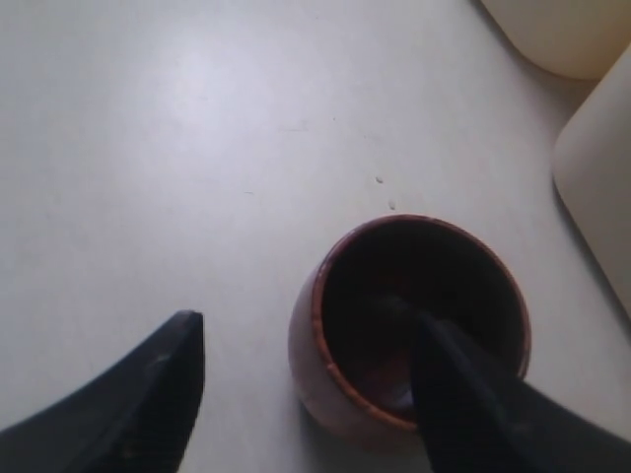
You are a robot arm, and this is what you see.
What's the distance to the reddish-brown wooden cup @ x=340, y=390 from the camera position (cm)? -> It's roughly 13.5 cm from the lens.
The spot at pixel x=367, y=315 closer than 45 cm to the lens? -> yes
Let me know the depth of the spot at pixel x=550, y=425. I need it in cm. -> Roughly 7.2 cm.
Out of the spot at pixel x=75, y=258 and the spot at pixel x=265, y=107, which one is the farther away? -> the spot at pixel x=265, y=107
